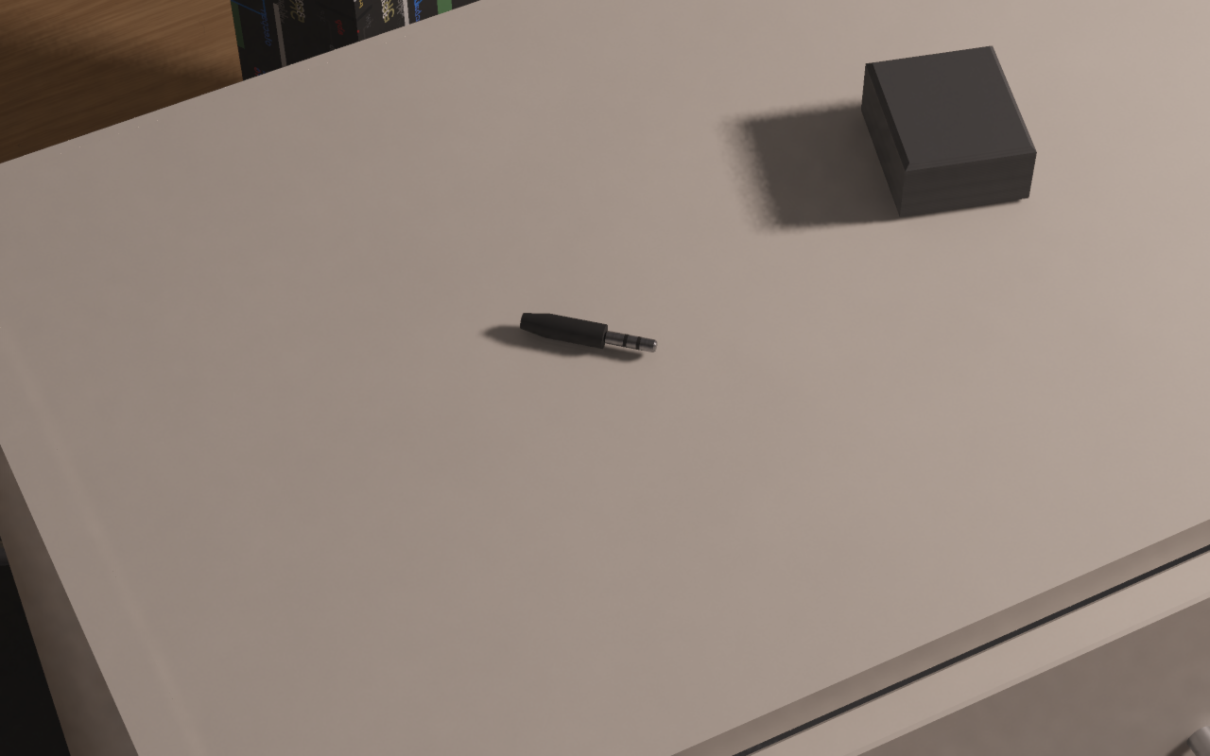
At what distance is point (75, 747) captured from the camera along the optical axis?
0.890 m

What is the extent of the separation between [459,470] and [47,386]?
112mm

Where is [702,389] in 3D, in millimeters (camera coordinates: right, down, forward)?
(25, 3, 676)

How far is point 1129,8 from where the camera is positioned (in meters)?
0.766

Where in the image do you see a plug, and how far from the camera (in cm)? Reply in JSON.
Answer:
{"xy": [581, 332], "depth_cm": 68.0}

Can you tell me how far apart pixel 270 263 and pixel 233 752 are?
15.4cm

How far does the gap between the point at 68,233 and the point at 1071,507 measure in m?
0.281

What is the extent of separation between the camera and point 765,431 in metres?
0.667

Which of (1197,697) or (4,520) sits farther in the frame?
(4,520)

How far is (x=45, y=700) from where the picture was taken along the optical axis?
102.8 centimetres

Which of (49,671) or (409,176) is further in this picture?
(49,671)

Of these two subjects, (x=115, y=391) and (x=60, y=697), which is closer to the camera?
(x=115, y=391)

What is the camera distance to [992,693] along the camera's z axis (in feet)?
2.081

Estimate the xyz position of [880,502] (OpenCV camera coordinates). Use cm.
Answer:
(6.9, 3.1, 65.2)

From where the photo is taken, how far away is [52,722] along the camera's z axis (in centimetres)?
102.2

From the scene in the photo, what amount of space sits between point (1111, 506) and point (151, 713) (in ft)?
0.793

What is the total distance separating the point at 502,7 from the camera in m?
0.768

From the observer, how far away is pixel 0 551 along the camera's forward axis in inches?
40.76
